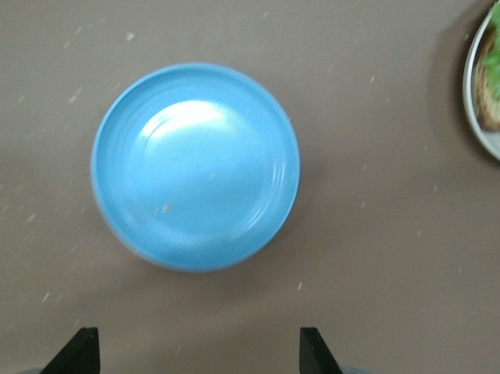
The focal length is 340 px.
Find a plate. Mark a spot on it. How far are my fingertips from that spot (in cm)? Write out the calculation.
Where the fingertips would meet: pixel (201, 334), depth ≈ 16.4 cm
Plate: pixel (195, 162), depth ≈ 34.3 cm
Forward = object depth - fingertip depth = 34.3 - 16.4 = 17.9 cm
Right of the fingertips ≈ -1.7 cm
Down from the fingertips ≈ -10.6 cm
Total distance = √(forward² + right² + down²) = √(17.9² + (-1.7)² + (-10.6)²) = 20.9 cm
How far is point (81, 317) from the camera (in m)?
0.379
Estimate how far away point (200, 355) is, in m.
0.400
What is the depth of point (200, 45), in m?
0.326
